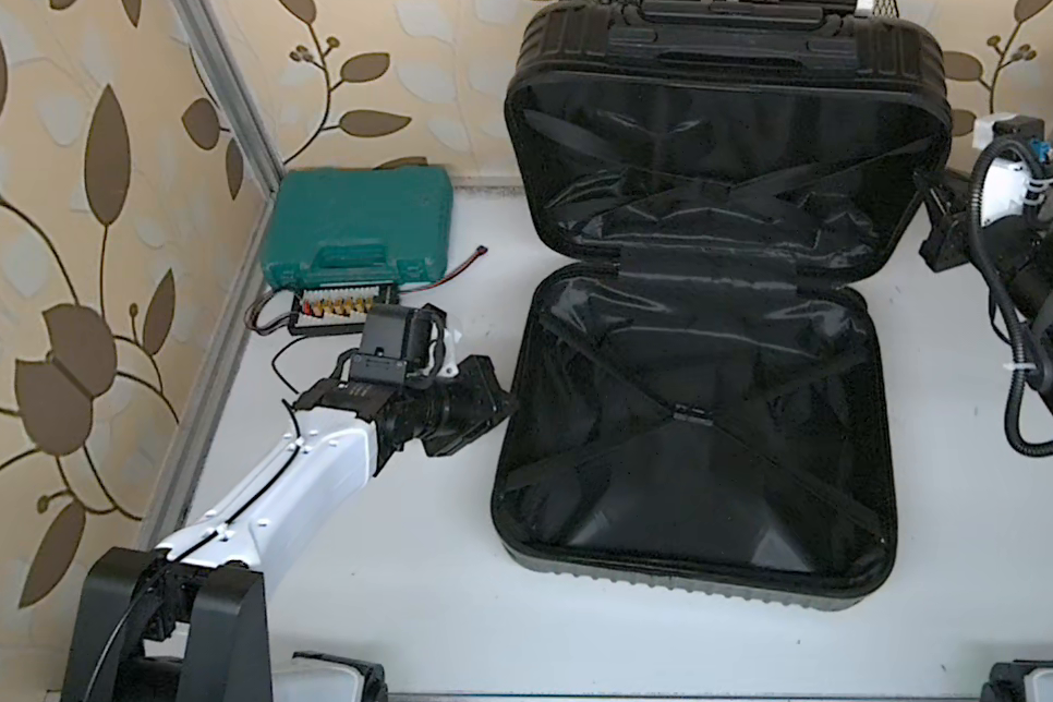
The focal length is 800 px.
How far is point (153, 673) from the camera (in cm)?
44.2
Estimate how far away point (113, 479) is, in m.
0.879
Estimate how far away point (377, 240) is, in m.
1.103
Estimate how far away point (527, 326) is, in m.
0.950
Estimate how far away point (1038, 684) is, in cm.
64.3
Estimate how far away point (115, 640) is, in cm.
41.2
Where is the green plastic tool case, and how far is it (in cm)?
(327, 227), 113.3 cm
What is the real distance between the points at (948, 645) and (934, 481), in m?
0.185
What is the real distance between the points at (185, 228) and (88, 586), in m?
0.714
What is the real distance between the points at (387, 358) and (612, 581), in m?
0.345
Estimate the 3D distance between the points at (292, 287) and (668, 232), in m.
0.514
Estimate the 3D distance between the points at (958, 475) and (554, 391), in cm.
49.2
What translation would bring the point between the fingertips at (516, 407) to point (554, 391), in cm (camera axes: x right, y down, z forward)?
3.4, 0.2, 11.6
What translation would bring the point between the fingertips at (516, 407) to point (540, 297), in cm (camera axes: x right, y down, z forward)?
1.7, -11.6, 11.0
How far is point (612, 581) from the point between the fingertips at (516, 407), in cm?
20.8
